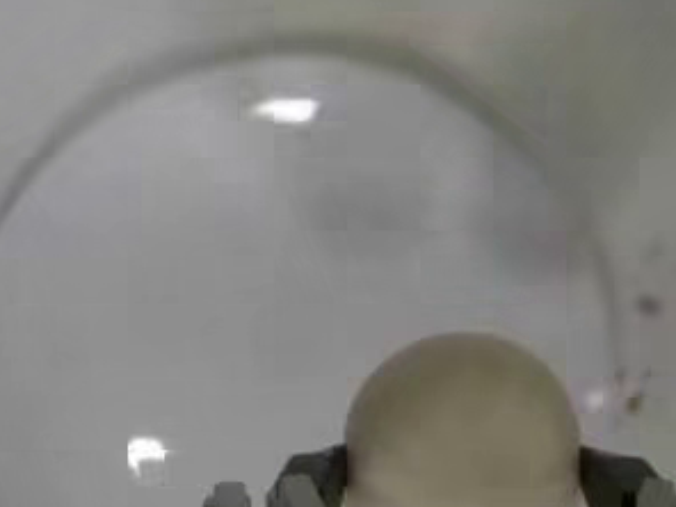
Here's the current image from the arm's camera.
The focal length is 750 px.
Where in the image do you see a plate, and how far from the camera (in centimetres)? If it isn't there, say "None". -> column 192, row 325, 38.2 cm
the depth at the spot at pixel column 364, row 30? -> 39.5 cm.
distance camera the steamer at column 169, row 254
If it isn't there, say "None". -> None
